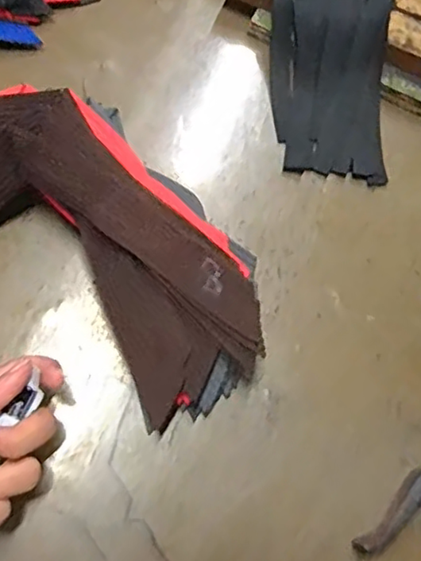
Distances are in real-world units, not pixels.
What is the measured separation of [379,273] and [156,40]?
10.41 inches

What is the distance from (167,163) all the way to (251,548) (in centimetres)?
25.8

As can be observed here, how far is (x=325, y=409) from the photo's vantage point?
418 mm

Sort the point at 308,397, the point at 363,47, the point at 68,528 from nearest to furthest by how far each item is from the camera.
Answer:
the point at 68,528, the point at 308,397, the point at 363,47

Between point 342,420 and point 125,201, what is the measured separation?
0.659ft

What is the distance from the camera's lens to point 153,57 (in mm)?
483

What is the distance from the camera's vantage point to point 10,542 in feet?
1.23

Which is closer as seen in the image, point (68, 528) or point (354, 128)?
point (68, 528)

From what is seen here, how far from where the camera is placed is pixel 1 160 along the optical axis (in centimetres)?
38.6

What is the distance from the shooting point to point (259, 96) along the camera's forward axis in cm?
48.2

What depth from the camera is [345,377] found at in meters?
0.43

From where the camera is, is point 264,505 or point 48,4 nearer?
point 264,505

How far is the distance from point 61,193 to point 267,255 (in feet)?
0.51

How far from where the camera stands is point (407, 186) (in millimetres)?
477

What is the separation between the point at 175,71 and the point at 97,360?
0.792 ft

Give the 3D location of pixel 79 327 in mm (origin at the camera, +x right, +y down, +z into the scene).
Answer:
(-88, 28, 409)

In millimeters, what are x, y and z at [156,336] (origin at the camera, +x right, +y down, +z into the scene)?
(-35, 32, 393)

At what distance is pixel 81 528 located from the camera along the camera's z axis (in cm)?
38.0

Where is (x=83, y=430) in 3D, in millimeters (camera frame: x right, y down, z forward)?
(-80, 89, 397)

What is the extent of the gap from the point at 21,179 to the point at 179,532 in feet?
0.78

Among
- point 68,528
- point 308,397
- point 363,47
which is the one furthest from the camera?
point 363,47

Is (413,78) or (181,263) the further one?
(413,78)

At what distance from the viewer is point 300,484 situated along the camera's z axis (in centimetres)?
40.2
